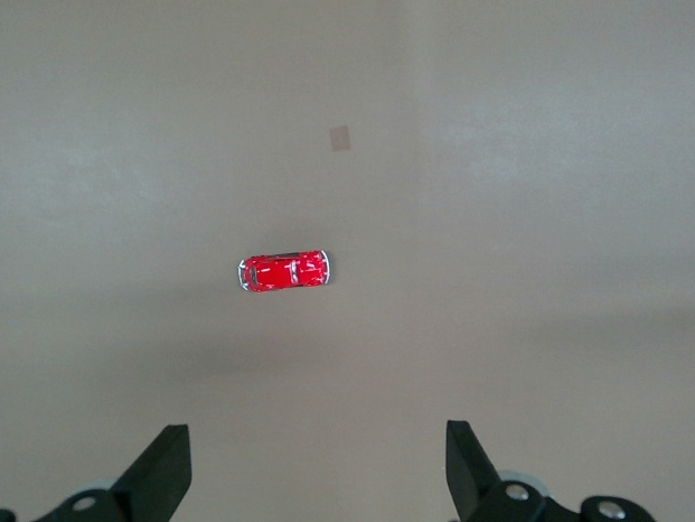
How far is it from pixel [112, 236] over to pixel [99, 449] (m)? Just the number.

0.306

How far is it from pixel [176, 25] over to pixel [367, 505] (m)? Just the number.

0.692

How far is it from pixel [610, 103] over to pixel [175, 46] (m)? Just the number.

0.550

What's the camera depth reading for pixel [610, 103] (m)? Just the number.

0.541

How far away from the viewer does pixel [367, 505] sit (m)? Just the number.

0.614

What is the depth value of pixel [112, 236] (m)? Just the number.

0.574

